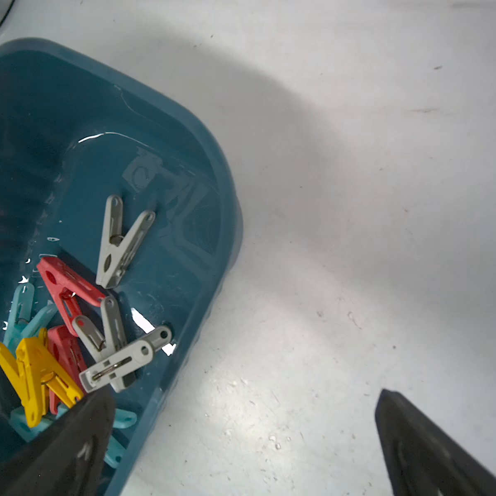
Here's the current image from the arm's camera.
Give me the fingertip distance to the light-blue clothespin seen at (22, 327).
approximately 8 in
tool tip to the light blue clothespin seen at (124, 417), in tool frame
left 3 in / down 4 in / forward 2 in
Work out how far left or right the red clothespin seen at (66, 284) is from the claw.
left 5 in
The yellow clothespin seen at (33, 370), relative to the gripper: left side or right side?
left
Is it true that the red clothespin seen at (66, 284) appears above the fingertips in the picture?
yes
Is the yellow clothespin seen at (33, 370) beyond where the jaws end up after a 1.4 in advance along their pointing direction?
yes
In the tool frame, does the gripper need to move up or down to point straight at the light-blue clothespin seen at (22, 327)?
down
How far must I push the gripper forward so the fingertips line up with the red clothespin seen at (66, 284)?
approximately 4 in
